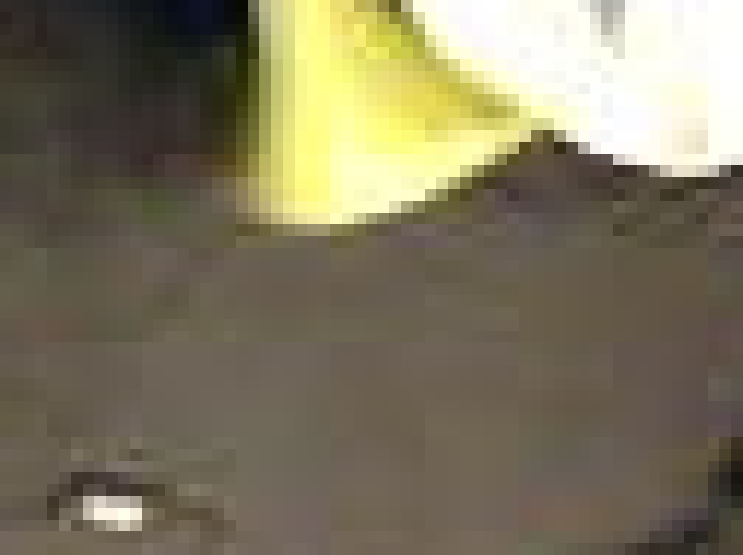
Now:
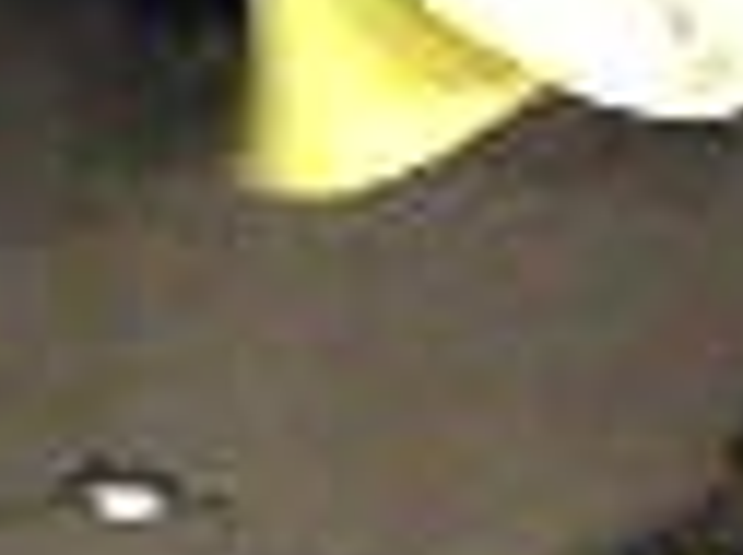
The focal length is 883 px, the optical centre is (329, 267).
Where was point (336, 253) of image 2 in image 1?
[332, 276]
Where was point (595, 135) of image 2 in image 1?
[590, 174]
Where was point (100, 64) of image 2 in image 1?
[103, 73]
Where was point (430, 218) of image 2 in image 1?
[425, 244]
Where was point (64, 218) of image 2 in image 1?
[63, 231]
